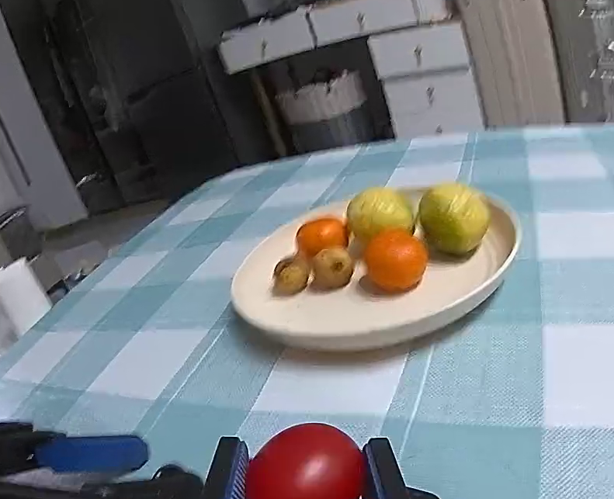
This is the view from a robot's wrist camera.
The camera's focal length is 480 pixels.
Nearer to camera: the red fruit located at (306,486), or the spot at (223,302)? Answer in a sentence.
Of the spot at (223,302) and the red fruit located at (306,486), the one nearer the lens is the red fruit located at (306,486).

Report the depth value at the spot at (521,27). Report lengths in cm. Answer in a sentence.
The camera is separated from the spot at (521,27) by 139.2 centimeters.

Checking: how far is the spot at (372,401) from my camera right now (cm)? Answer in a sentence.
Measured from the camera, the spot at (372,401) is 22.6 centimeters away.

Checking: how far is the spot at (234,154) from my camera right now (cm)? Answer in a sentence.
In camera coordinates, the spot at (234,154) has a depth of 213.5 centimeters.

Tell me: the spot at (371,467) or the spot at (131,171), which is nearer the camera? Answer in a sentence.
Weighing the spot at (371,467) against the spot at (131,171) for camera distance, the nearer is the spot at (371,467).

